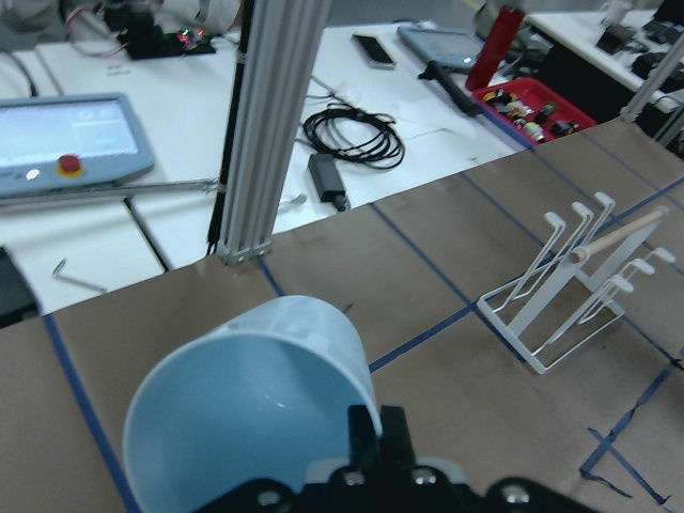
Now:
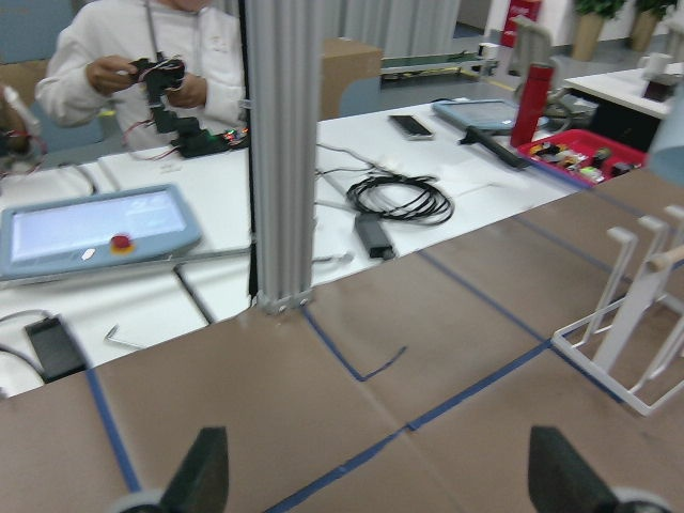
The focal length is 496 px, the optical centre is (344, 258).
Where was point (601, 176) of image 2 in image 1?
[542, 134]
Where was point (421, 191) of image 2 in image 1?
[377, 132]
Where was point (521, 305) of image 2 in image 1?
[455, 267]
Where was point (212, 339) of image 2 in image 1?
[169, 287]
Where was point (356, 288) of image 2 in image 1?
[310, 239]
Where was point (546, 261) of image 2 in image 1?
[483, 224]
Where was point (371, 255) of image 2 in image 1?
[322, 199]
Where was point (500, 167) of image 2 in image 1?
[454, 110]
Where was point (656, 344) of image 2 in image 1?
[561, 313]
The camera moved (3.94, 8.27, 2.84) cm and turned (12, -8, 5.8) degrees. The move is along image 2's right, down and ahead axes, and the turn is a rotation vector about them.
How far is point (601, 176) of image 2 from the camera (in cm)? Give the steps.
Match in image 1: (542, 134)
Lens distortion: small
Corrected for the turn = (542, 134) rotated by (-12, 8, -5.8) degrees = (610, 212)
Shift in y = 212 - 176 = 36 px
Pixels from centre = 212 - 258 = -46 px
Depth = (focal length * move down - pixels from centre * move ahead) / shift = (496 * 8.27 - (-46) * 2.84) / 36 = (4101.92 - (-130.64)) / 36 = 4232.56 / 36 = 117.6 cm
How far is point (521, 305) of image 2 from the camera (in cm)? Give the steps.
Match in image 1: (455, 267)
Lens distortion: small
Corrected for the turn = (455, 267) rotated by (-12, 8, -5.8) degrees = (540, 360)
Shift in y = 360 - 305 = 55 px
Pixels from centre = 360 - 258 = 102 px
Depth = (focal length * move down - pixels from centre * move ahead) / shift = (496 * 8.27 - 102 * 2.84) / 55 = (4101.92 - 289.68) / 55 = 3812.24 / 55 = 69.3 cm
